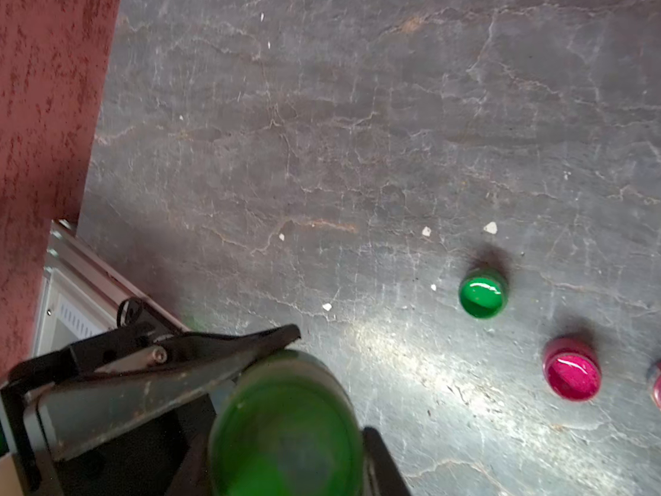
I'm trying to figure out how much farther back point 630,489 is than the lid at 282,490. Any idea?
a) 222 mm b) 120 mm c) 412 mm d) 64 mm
a)
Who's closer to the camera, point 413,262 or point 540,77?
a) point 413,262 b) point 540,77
b)
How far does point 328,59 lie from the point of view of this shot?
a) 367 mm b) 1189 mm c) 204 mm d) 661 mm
a)
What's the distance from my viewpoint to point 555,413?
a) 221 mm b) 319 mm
b)
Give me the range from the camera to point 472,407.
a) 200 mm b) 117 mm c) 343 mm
c)
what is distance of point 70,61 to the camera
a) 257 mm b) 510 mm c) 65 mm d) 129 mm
b)
